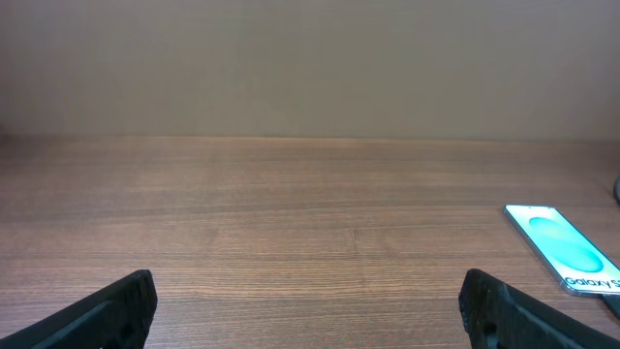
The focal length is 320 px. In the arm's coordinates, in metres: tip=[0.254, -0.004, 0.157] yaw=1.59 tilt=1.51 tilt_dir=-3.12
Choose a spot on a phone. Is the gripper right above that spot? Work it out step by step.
Phone: at (584, 270)
Spot straight below the gripper: below the image
Error right in the image ≈ 0.295 m
Error up in the image ≈ 0.171 m
Image right, in the arm's axes = (cos(yaw), sin(yaw)) = (cos(1.59), sin(1.59)) = (-0.019, 1.000)
Image up, in the arm's axes = (-sin(yaw), cos(yaw)) = (-1.000, -0.019)
Move = error right × image right + error up × image up = 0.295 × (-0.019, 1.000) + 0.171 × (-1.000, -0.019) = (-0.177, 0.292) m
Target = tip + move = (0.254, -0.004) + (-0.177, 0.292) = (0.077, 0.288) m
Distance to move = √((-0.177)² + 0.292²) = 0.341 m
Lined up (within 0.02 m)? 0.341 ≥ 0.02, so no
